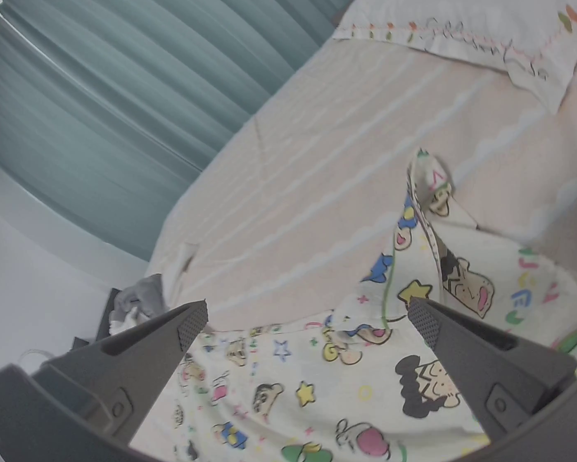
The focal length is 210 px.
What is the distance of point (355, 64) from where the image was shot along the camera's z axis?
1.245ft

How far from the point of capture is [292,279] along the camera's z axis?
0.841 ft

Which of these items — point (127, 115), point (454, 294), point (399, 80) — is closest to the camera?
point (454, 294)

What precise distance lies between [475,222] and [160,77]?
1.518 m

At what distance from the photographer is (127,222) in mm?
1840

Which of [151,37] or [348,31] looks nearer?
[348,31]

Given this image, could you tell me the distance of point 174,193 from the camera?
160.3 cm

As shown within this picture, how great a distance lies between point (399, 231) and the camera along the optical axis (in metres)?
0.164

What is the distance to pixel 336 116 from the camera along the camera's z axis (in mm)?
346

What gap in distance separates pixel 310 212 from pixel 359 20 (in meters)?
0.556

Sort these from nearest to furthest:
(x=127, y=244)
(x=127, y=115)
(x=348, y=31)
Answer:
1. (x=348, y=31)
2. (x=127, y=115)
3. (x=127, y=244)

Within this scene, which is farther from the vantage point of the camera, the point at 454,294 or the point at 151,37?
the point at 151,37

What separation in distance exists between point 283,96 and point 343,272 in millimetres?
728

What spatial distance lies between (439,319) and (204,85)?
1414mm

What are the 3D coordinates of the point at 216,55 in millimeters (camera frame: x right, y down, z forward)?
(-419, -947, 909)

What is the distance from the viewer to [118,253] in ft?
7.215

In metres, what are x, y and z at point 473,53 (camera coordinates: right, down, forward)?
(0.211, -0.193, 0.136)

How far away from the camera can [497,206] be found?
0.115 metres

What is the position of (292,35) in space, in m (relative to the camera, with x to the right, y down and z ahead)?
(0.006, -1.040, 0.859)

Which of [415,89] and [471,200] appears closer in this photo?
[471,200]

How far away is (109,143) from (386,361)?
1.909 m

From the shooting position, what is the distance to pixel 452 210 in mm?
135

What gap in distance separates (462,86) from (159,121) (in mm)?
1557
